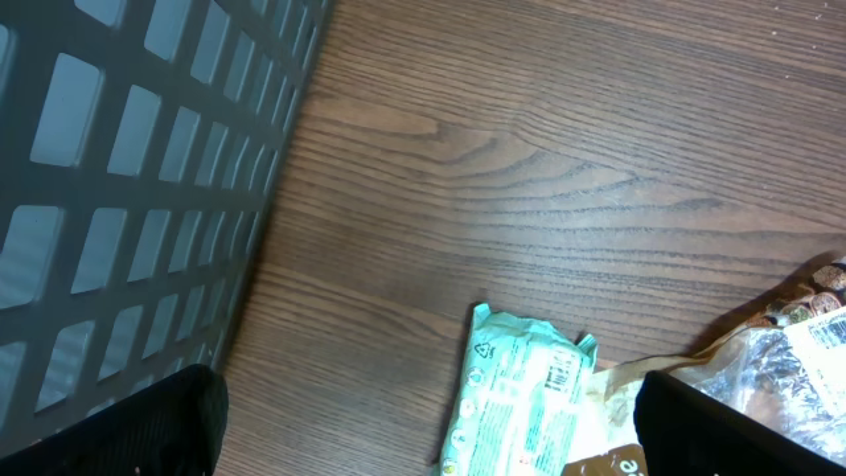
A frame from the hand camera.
depth to the teal packet: 26cm
lateral correction for the teal packet: 6cm to the right
